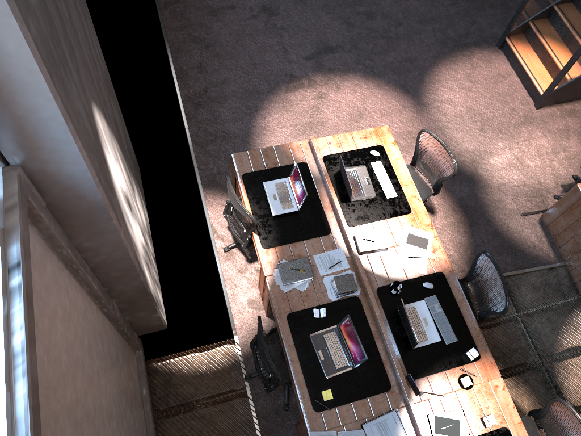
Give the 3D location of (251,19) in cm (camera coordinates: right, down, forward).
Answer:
(-55, -279, 707)

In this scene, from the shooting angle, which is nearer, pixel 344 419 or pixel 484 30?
pixel 344 419

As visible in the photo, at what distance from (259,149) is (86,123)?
277 cm

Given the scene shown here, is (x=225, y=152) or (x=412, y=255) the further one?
(x=225, y=152)

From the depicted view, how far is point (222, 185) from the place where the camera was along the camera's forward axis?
19.0ft

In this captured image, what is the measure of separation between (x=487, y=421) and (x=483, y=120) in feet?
13.0

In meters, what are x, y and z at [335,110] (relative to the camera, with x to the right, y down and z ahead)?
(0.57, -1.37, 6.44)

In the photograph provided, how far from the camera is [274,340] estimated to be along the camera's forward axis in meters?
4.55

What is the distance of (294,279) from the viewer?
4502 millimetres

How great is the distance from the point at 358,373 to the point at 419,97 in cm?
396

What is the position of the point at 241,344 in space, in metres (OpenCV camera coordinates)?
(-0.48, 1.25, 4.97)

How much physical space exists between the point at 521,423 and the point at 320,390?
1687mm

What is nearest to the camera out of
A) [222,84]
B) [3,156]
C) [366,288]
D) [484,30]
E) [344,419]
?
[3,156]

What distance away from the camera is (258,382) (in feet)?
15.8

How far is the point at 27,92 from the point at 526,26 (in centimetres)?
703

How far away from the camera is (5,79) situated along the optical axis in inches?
70.3

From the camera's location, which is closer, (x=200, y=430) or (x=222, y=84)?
(x=200, y=430)

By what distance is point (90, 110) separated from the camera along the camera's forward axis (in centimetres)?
273

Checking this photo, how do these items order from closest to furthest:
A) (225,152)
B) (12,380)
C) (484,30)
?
(12,380), (225,152), (484,30)

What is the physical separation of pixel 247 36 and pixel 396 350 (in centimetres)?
470

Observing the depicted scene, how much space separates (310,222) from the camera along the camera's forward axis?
15.9 feet

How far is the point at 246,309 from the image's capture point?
5134mm

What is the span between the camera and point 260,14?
7131mm
